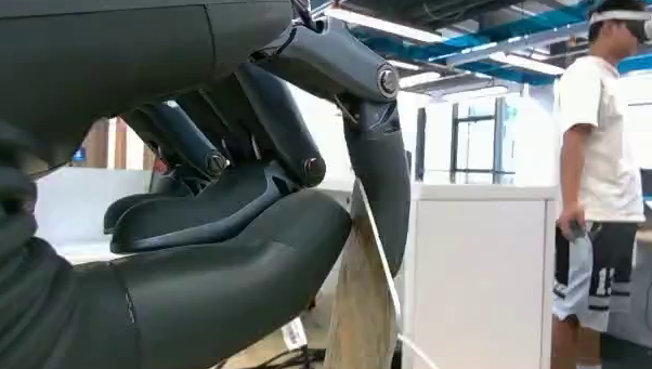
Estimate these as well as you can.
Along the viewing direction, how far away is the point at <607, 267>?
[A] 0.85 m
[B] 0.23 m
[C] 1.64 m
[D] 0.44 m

C

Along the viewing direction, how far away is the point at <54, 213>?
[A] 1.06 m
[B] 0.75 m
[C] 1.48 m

C

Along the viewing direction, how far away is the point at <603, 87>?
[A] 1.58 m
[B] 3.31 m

A

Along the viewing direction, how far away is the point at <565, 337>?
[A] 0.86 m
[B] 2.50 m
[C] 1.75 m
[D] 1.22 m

C

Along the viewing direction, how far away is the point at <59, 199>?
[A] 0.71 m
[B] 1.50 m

B

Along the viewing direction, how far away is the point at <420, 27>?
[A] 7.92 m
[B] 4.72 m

B

